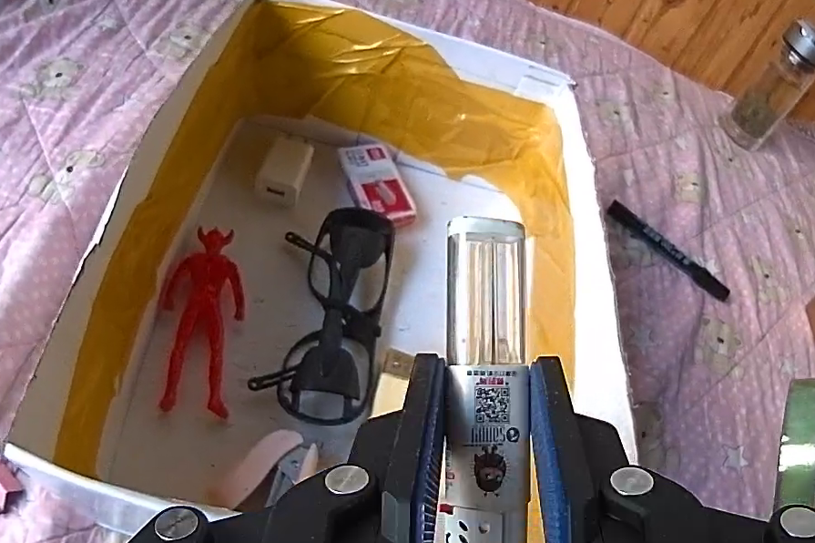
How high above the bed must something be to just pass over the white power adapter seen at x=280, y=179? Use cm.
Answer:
It reaches 2.0cm.
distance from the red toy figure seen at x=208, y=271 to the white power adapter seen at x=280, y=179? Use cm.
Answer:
About 8.3cm.
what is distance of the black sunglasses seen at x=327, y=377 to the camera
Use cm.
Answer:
It's roughly 27.5cm from the lens.
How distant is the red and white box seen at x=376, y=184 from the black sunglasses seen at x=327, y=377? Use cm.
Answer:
Approximately 15.6cm.
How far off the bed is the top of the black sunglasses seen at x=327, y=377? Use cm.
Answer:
Its top is 2.7cm up.
